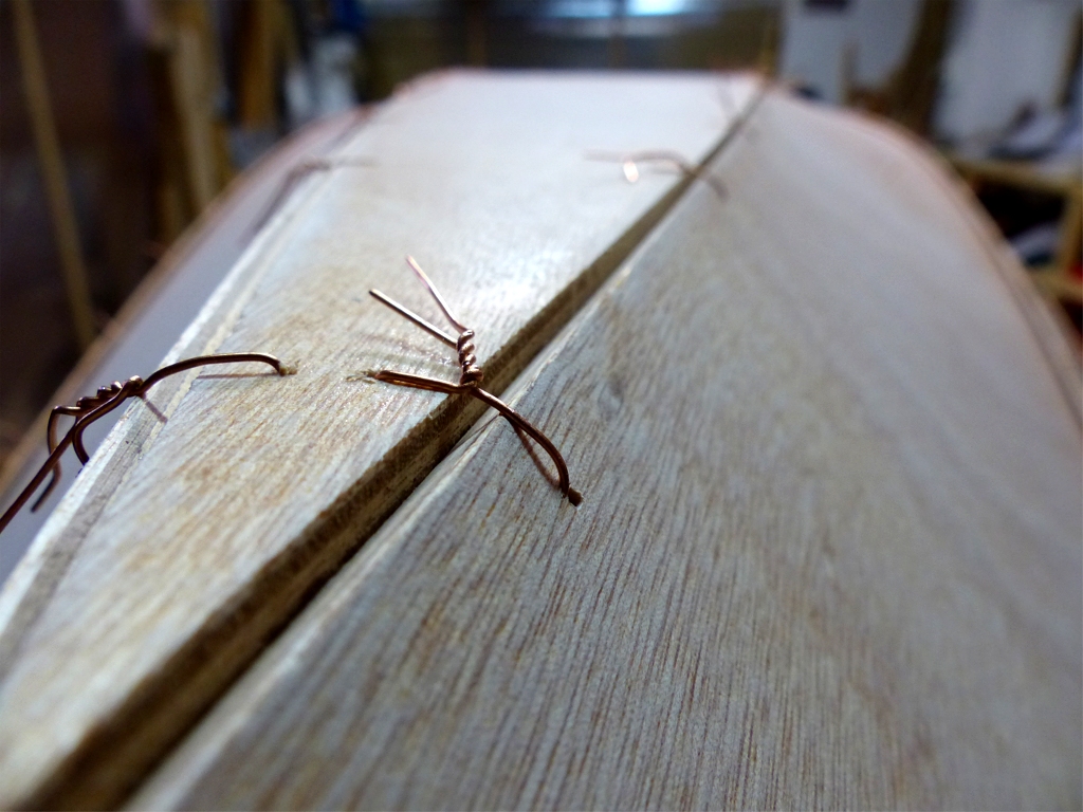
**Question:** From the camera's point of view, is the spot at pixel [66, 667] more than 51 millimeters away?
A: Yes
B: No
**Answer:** A

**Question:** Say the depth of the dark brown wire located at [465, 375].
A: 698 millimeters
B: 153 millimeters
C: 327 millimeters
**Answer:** B

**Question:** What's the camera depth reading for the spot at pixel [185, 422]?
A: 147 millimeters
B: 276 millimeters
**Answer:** A

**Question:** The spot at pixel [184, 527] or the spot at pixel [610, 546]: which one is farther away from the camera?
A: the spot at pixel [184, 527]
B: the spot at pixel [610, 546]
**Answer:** B

